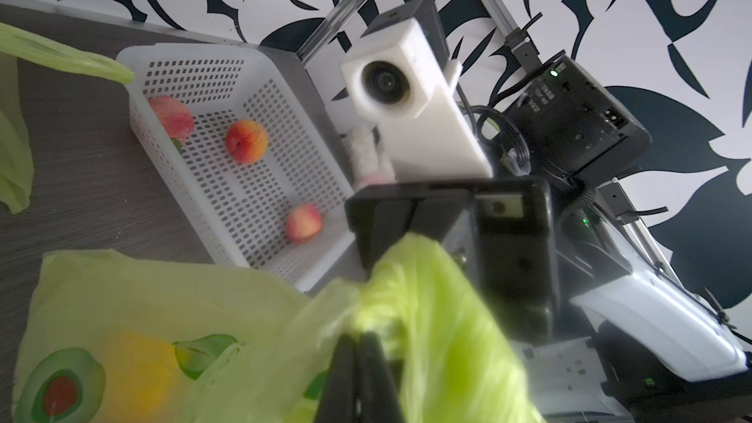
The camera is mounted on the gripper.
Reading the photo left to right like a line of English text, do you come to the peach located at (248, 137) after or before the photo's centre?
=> Before.
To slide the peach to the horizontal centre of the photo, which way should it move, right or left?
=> Right.
